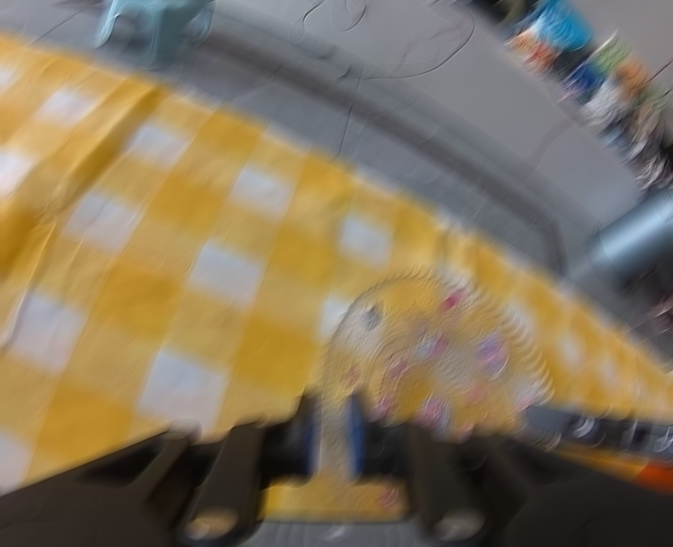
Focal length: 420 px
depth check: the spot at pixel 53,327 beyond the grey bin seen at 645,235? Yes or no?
no
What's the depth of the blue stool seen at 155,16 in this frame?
around 0.707 metres
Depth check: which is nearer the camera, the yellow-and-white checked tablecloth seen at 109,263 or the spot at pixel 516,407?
the yellow-and-white checked tablecloth seen at 109,263
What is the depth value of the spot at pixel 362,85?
around 1.114 metres
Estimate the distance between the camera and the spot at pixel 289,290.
around 0.195 metres
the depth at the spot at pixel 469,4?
around 1.119 metres
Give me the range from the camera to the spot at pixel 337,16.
around 1.026 metres
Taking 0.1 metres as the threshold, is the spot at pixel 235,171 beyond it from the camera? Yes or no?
yes
